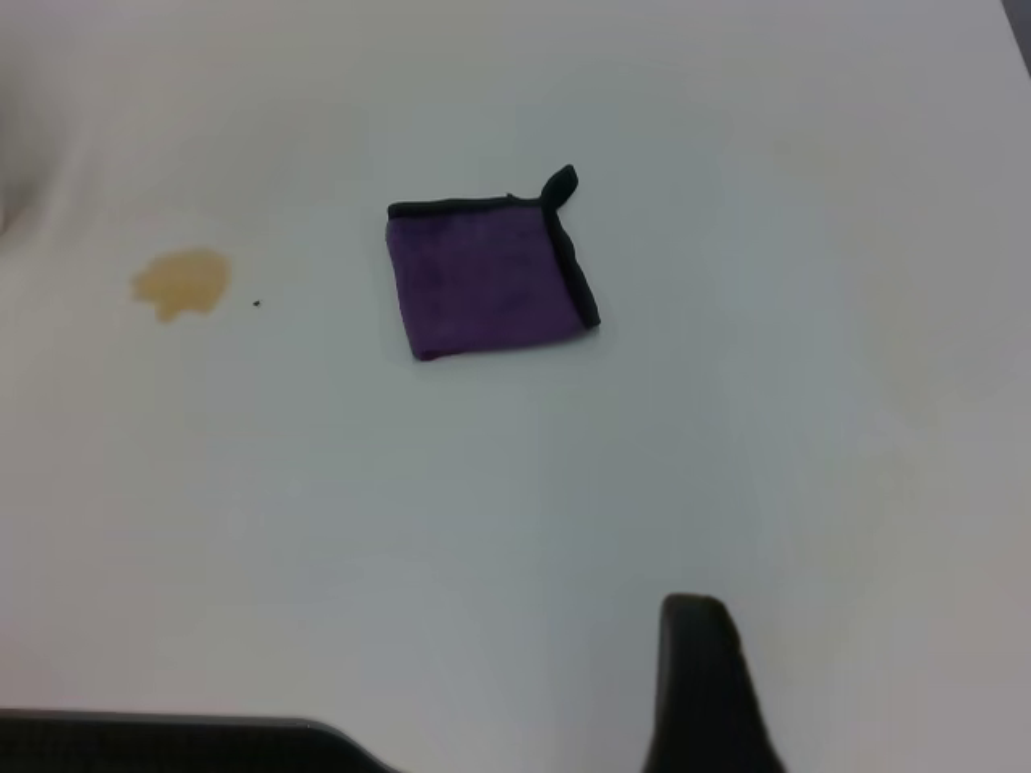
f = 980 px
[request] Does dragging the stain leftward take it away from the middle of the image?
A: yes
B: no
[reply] A
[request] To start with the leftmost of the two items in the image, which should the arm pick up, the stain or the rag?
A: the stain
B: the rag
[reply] A
